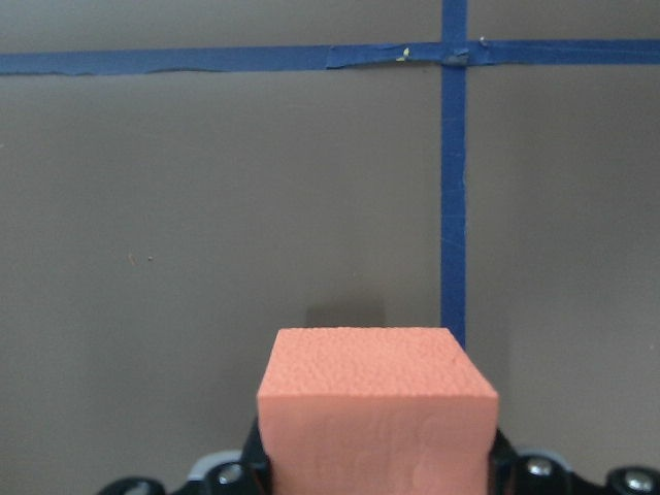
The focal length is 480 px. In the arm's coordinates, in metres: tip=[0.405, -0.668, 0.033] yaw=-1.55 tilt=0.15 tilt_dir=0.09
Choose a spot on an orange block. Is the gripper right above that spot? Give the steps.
Orange block: at (372, 411)
Spot straight below the gripper: (367, 421)
Error right in the image ≈ -0.001 m
Error up in the image ≈ 0.012 m
Image right, in the arm's axes = (cos(yaw), sin(yaw)) = (cos(-1.55), sin(-1.55)) = (0.021, -1.000)
Image up, in the arm's axes = (-sin(yaw), cos(yaw)) = (1.000, 0.021)
Move = error right · image right + error up · image up = -0.001 · (0.021, -1.000) + 0.012 · (1.000, 0.021) = (0.012, 0.001) m
New position = tip + move = (0.405, -0.668) + (0.012, 0.001) = (0.417, -0.667) m
Distance to move = √(0.012² + 0.001²) = 0.012 m
Lined up (within 0.02 m)? 0.012 < 0.02, so yes
